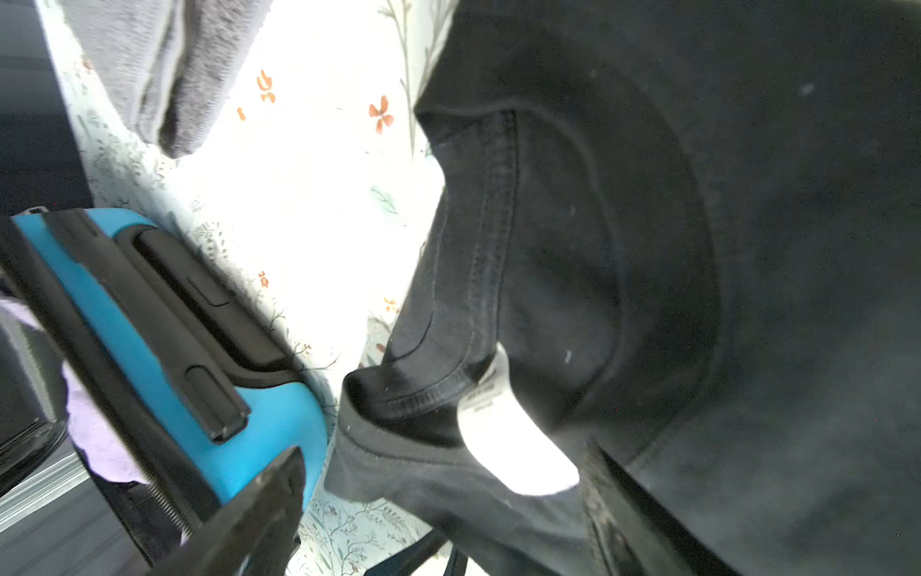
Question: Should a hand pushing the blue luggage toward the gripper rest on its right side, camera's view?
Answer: No.

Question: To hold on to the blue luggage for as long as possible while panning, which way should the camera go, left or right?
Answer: Left.

